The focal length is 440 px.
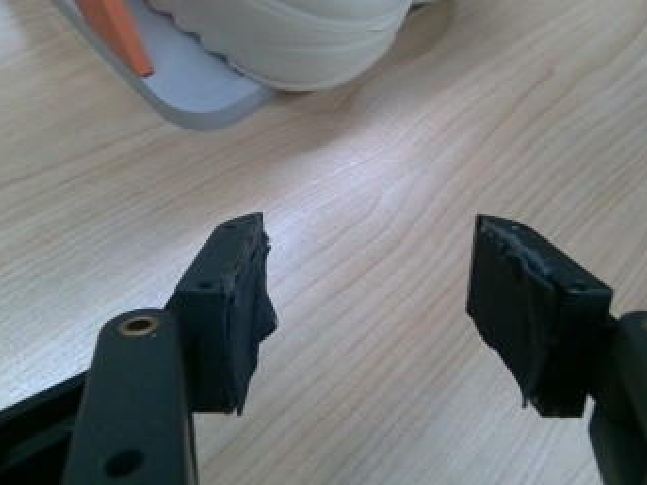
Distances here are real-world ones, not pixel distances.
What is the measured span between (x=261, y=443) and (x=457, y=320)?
9.3 centimetres

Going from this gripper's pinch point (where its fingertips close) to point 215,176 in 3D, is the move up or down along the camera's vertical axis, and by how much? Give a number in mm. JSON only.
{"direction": "up", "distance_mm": 30}

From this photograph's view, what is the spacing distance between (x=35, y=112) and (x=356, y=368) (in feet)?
0.544

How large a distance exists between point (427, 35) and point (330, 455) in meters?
0.226

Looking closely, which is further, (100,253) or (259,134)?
(259,134)

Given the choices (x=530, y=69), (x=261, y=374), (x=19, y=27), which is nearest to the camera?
(x=261, y=374)

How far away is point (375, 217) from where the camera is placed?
19.6 cm

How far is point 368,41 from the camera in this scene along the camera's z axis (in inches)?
6.94

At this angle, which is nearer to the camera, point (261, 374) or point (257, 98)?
point (261, 374)

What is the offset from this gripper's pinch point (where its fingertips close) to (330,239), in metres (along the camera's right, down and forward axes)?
(-0.007, -0.003, 0.076)

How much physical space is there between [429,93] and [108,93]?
0.157 meters

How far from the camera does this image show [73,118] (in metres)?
0.181

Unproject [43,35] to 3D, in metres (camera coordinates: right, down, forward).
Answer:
(-0.124, -0.092, 0.193)

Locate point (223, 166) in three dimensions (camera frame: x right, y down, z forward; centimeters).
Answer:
(-4.3, -3.3, 18.9)

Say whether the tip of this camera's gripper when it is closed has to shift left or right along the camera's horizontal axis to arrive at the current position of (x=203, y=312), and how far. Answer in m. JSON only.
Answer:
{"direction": "left", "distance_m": 0.031}

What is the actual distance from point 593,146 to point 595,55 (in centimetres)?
7.8

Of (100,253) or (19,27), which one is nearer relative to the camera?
(100,253)

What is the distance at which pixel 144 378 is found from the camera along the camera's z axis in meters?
0.061

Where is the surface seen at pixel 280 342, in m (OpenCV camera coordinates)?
(-0.016, 0.038, 0.166)

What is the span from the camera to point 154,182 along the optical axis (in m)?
0.179

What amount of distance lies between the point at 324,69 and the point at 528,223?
4.87 inches

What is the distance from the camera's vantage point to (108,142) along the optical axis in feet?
0.593

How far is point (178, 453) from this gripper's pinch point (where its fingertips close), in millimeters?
71

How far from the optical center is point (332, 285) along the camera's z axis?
179 mm

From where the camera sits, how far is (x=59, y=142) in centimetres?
17.6

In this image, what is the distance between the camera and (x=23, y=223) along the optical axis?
0.527 ft

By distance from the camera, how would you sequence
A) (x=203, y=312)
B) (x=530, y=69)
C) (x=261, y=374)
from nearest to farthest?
(x=203, y=312)
(x=261, y=374)
(x=530, y=69)
